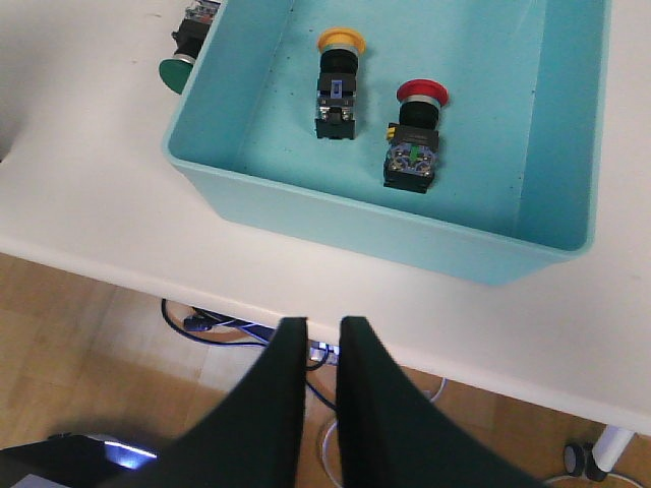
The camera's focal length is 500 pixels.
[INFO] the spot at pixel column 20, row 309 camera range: 43 inches.
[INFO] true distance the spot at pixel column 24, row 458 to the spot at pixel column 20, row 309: 14 inches.
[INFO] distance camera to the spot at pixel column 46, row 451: 35 inches.
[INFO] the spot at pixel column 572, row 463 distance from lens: 39 inches.
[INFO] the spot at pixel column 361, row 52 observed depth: 16 inches.
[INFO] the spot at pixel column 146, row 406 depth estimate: 41 inches.
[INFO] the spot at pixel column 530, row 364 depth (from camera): 13 inches.
